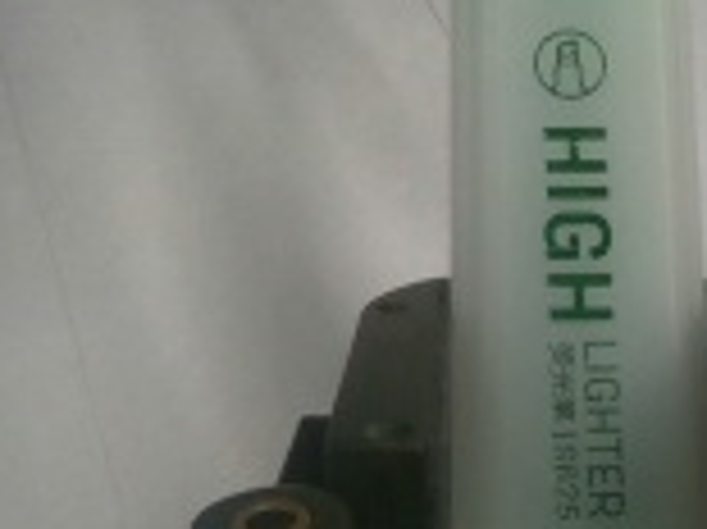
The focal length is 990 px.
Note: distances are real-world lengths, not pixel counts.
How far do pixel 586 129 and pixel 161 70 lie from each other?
0.463 feet

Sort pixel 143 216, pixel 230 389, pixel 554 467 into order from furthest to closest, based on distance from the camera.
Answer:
pixel 143 216 → pixel 230 389 → pixel 554 467

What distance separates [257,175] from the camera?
19.8 cm

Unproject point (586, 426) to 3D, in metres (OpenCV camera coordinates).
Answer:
(0.020, 0.014, 0.081)

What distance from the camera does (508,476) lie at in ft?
0.271

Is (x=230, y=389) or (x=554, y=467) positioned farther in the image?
(x=230, y=389)

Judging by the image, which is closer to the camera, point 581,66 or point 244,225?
point 581,66

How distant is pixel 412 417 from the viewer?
7.6 centimetres

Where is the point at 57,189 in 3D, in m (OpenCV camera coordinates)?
(-0.054, -0.014, 0.195)

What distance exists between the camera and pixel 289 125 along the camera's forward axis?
0.673 ft

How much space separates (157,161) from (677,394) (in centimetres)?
13.8

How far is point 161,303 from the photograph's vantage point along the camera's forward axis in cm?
18.1

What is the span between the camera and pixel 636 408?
8.1 cm

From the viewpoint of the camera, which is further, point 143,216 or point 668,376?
point 143,216

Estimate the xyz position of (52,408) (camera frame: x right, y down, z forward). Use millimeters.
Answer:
(-49, 24, 169)

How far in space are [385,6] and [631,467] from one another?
167mm

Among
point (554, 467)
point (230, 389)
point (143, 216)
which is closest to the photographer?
point (554, 467)

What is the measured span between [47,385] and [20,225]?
34 millimetres

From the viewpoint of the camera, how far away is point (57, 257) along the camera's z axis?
0.186 meters

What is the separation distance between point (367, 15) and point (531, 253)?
151 millimetres

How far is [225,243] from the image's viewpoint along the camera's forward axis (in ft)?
0.617

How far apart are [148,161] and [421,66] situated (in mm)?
61

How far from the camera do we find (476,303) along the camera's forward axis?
0.087 metres
